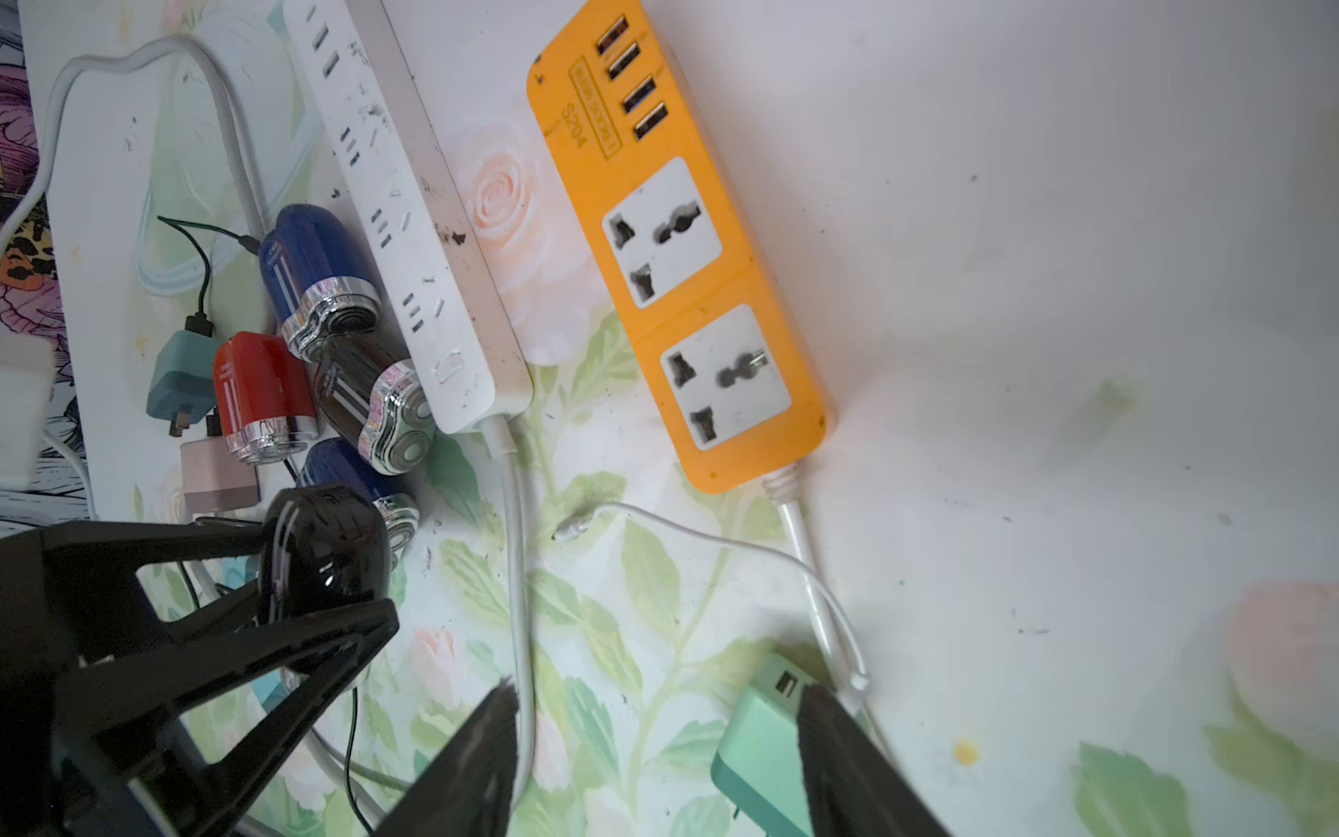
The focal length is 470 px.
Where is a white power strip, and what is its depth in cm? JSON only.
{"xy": [443, 300], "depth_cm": 20.5}
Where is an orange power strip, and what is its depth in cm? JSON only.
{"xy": [722, 356], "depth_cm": 15.0}
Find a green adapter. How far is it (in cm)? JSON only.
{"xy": [755, 768], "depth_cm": 16.2}
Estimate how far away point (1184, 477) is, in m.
0.13
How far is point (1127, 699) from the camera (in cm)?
14.0
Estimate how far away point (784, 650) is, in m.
0.18
